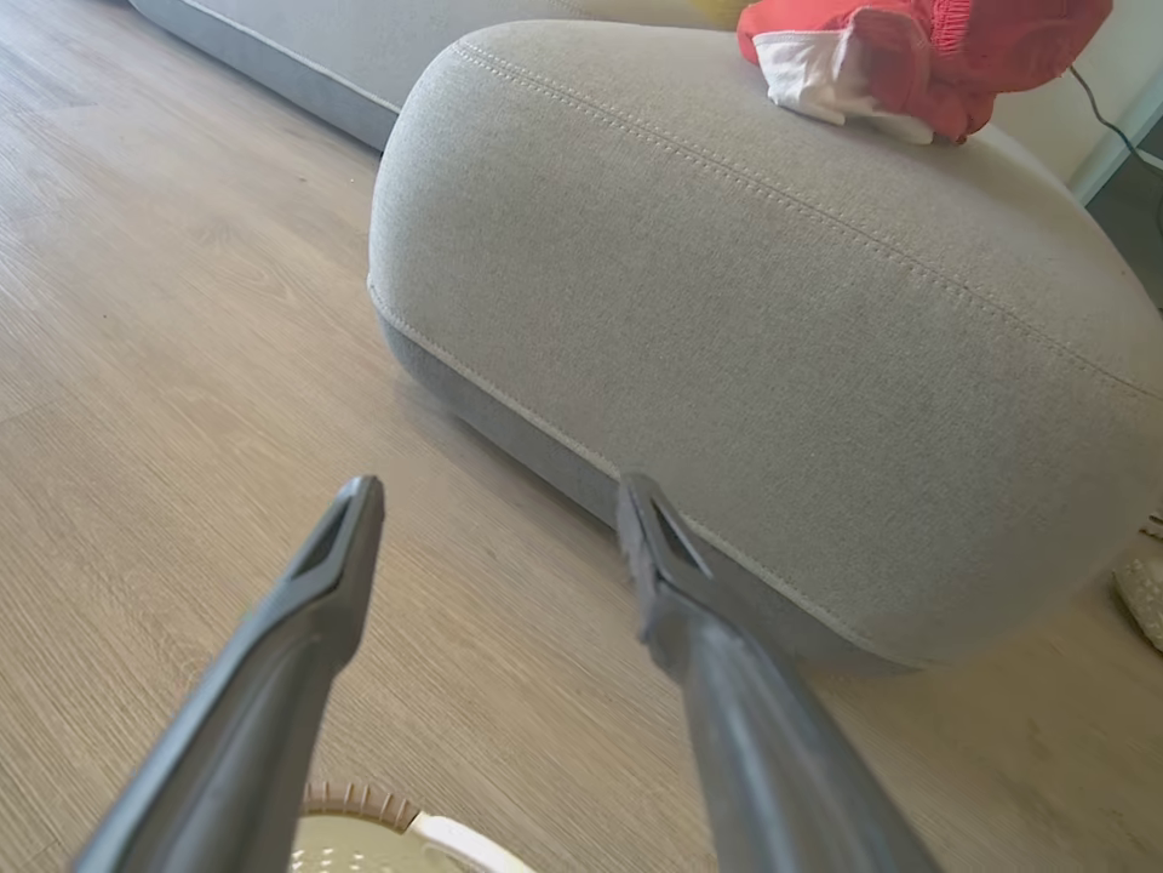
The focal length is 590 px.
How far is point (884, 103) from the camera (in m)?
0.370
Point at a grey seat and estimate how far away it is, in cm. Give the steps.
Pixel: (778, 304)
Endpoints: (424, 71), (1123, 547)
Apparent size = √((1123 - 424)² + (547 - 71)²) = 846 px
True size ≈ 53.3 cm
Depth = focal length × true size / apparent size = 590 × 53.3 / 846 = 37.2 cm
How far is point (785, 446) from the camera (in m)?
0.368
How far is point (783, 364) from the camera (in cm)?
35.0
